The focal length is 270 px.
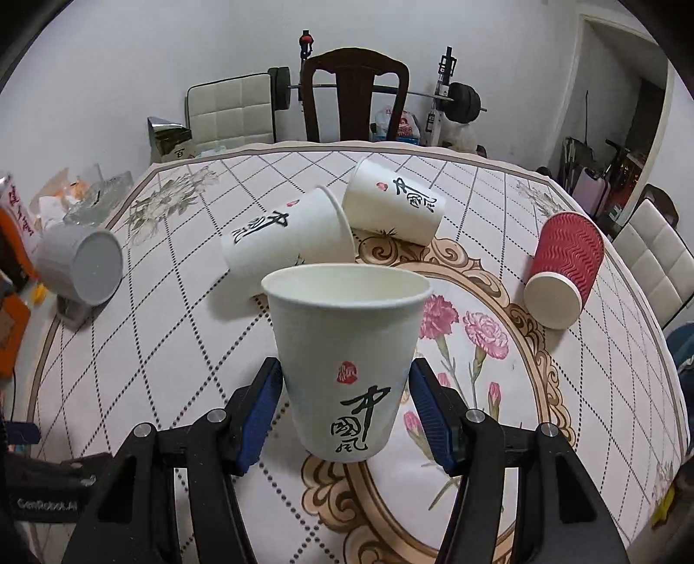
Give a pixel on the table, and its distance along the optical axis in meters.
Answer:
[564, 390], 0.163 meters

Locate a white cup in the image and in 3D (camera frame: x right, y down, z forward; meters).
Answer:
(344, 347), at (0.000, 0.017, 0.084)

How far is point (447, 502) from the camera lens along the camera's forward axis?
0.392 ft

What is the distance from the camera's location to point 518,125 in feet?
5.912

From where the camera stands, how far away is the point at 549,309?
0.189 metres

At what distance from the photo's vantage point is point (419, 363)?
103mm

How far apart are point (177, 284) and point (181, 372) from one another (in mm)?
90

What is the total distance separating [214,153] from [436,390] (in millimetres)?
512

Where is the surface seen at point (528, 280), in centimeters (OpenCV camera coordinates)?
(16.5, -1.3, 20.0)

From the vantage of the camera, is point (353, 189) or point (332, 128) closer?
point (353, 189)

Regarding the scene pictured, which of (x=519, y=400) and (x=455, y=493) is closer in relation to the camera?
(x=455, y=493)

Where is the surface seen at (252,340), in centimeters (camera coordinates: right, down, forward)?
(-6.8, 3.4, 18.6)

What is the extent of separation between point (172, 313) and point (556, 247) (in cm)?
34.8

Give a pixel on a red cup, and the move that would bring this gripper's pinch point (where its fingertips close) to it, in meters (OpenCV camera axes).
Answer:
(564, 269), offset (0.182, -0.058, 0.039)

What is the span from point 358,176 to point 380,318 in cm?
17.3

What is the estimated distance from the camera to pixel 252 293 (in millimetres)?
191

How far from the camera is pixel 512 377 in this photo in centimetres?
17.4

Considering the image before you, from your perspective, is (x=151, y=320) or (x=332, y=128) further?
(x=332, y=128)

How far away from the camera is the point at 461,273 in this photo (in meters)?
0.239

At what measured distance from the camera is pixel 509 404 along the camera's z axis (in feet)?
0.527
